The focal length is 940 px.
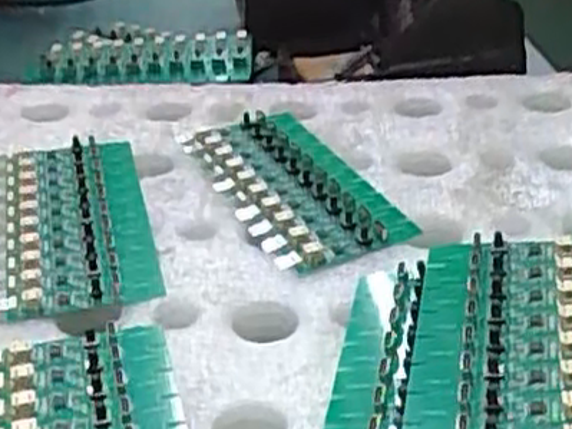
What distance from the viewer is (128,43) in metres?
0.64

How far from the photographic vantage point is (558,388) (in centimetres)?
28.9

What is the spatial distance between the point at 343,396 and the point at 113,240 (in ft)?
0.46

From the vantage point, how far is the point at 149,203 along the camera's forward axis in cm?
44.6

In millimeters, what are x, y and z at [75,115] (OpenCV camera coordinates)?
(-119, -56, 535)

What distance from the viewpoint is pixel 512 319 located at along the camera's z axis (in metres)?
0.32

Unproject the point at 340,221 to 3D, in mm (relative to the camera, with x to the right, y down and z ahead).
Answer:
(24, 3, 422)

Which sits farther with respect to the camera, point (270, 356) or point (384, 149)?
point (384, 149)

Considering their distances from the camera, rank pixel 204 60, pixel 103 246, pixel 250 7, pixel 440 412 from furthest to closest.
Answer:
pixel 250 7
pixel 204 60
pixel 103 246
pixel 440 412

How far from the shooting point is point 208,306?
1.249ft

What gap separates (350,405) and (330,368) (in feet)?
0.09

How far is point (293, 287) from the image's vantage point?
1.266 ft

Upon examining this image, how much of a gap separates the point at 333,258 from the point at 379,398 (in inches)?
3.92

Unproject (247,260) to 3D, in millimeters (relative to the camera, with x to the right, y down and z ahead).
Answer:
(-16, 20, 402)

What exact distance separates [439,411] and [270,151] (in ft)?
0.71

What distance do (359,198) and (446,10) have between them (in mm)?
215

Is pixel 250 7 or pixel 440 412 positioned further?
pixel 250 7

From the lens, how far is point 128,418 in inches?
12.52

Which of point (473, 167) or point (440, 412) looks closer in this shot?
point (440, 412)

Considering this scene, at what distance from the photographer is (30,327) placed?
36.8 centimetres

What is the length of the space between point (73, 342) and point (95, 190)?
110 millimetres

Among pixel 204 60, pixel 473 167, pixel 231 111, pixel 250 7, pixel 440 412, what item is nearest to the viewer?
pixel 440 412

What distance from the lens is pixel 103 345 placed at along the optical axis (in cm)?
35.3
